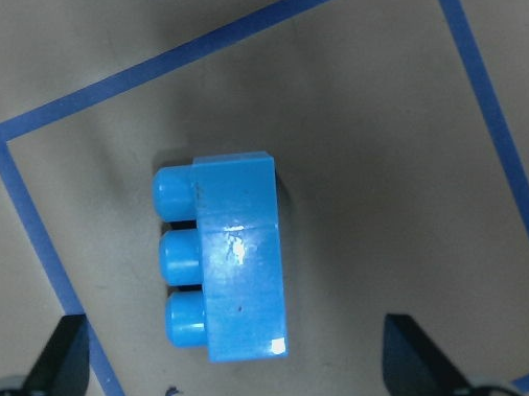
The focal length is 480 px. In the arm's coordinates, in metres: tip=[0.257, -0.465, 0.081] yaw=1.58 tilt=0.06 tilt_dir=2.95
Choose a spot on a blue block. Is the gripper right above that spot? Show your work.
Blue block: at (227, 256)
Going straight down, the gripper lands at: (228, 267)
Error right in the image ~ -0.001 m
Error up in the image ~ 0.005 m
Image right, in the arm's axes = (cos(yaw), sin(yaw)) = (cos(1.58), sin(1.58)) = (-0.009, 1.000)
Image up, in the arm's axes = (-sin(yaw), cos(yaw)) = (-1.000, -0.009)
Move = error right * image right + error up * image up = -0.001 * (-0.009, 1.000) + 0.005 * (-1.000, -0.009) = (-0.005, -0.001) m
New position = tip + move = (0.257, -0.465) + (-0.005, -0.001) = (0.252, -0.466) m
Distance to move = sqrt((-0.005)**2 + (-0.001)**2) = 0.005 m
Lined up (within 0.02 m)? 0.005 < 0.02, so yes
